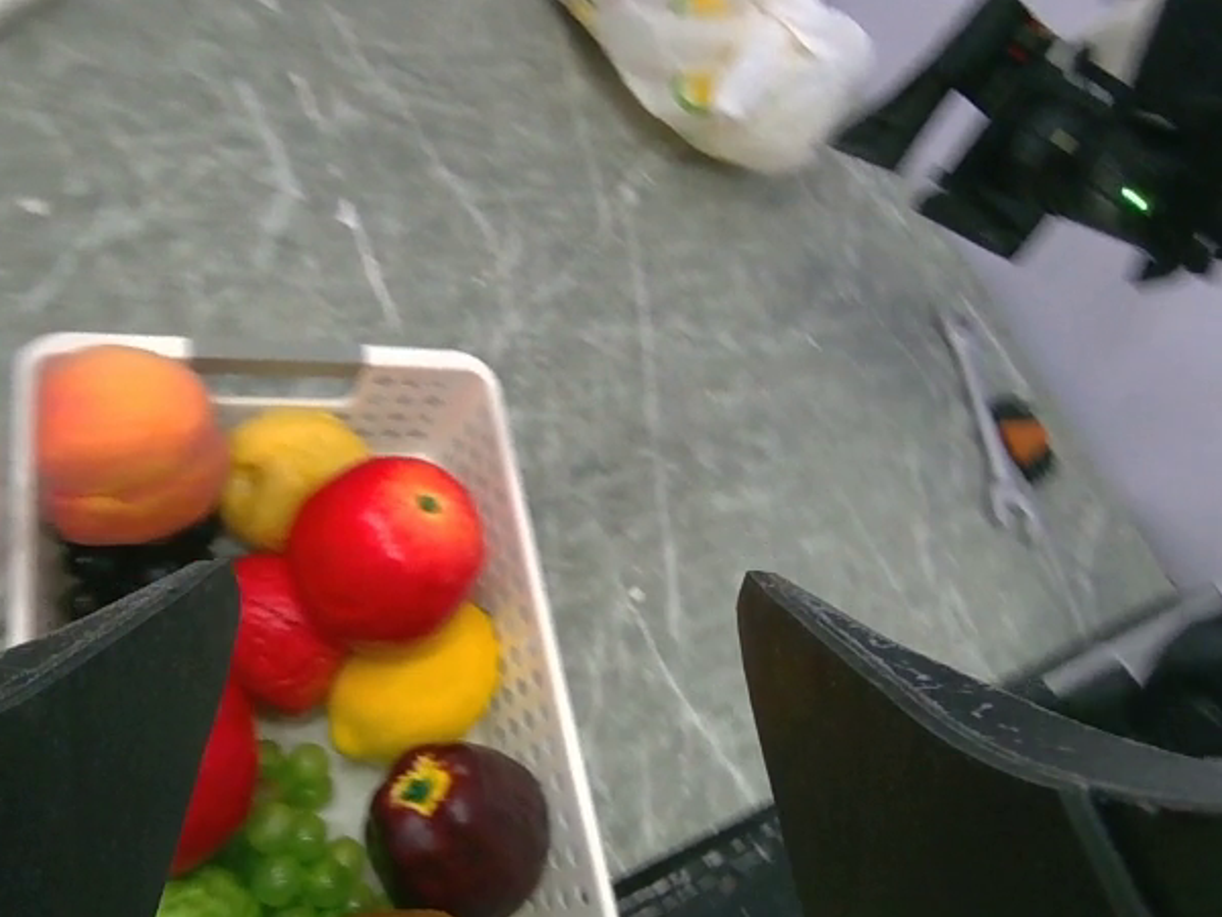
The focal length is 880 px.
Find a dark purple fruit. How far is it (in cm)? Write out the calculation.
Pixel: (461, 838)
Edges: (372, 804), (544, 861)
Size in the image = sqrt((544 - 372)^2 + (861 - 804)^2) = 181 px
Actual size: about 7.3 cm
Distance = focal length * actual size / size in the image = 880 * 7.3 / 181 = 35.5 cm
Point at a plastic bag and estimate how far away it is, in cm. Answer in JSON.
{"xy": [742, 60], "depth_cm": 63.1}
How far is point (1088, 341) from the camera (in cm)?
79.8
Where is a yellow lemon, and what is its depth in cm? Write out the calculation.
Pixel: (412, 695)
Edges: (331, 732), (499, 654)
Size in the image = sqrt((499 - 331)^2 + (732 - 654)^2) = 185 px
Actual size: about 8.1 cm
Distance = focal length * actual size / size in the image = 880 * 8.1 / 185 = 38.5 cm
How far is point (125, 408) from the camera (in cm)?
32.7
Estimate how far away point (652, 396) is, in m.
0.593
